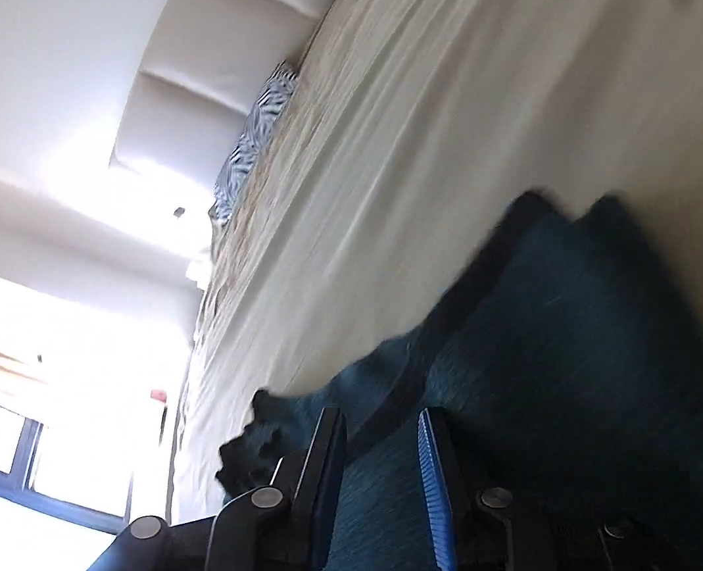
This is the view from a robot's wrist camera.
Q1. Which of the spot at pixel (123,48) and the spot at pixel (460,548) is at the front, depth-wise?
[a] the spot at pixel (460,548)
[b] the spot at pixel (123,48)
A1. a

Q2. How far is the spot at pixel (445,354) located from the spot at pixel (635,439)?
[a] 6.7 cm
[b] 11.4 cm
[c] 19.3 cm
[d] 4.0 cm
A2. a

Q3. Checking: how far is the spot at pixel (600,304) from my camera right now?
[a] 5.1 cm
[b] 8.6 cm
A3. b

Q4. How far do you reckon the spot at pixel (676,498) is from the spot at pixel (460,548)?
[a] 2.8 cm
[b] 5.1 cm
A4. b

